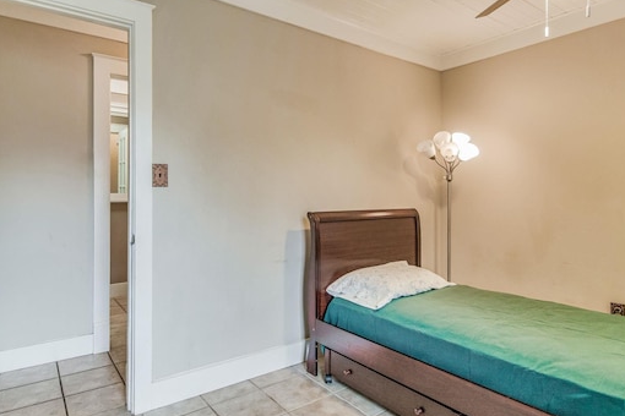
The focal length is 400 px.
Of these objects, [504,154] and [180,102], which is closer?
[180,102]

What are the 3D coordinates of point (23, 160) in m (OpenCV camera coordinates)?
(-2.08, -0.34, 2.96)

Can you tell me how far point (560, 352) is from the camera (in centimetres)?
161

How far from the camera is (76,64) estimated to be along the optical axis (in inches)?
123

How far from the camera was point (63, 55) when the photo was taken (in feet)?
10.1

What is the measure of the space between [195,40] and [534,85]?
256cm

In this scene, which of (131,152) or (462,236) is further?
(462,236)

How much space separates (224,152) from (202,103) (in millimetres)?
322

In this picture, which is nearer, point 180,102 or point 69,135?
point 180,102

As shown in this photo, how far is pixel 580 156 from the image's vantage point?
2835 mm

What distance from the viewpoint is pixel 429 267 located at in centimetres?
373

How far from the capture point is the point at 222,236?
8.41 ft

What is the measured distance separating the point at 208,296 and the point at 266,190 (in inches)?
30.9

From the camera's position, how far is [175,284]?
2.41m

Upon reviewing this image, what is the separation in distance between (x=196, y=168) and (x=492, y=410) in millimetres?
2006

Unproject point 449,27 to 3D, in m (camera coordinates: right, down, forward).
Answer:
(1.09, -1.44, 3.13)

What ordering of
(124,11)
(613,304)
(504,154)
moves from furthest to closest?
(504,154)
(613,304)
(124,11)

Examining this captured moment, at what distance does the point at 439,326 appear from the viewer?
6.58 feet

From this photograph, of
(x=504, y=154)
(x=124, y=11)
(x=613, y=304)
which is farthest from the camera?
(x=504, y=154)

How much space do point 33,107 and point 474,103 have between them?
11.7 feet

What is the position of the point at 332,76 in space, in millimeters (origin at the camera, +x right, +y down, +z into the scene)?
(160, -1009, 3048)

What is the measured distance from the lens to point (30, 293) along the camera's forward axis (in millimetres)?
2995

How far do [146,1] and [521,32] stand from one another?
276 cm
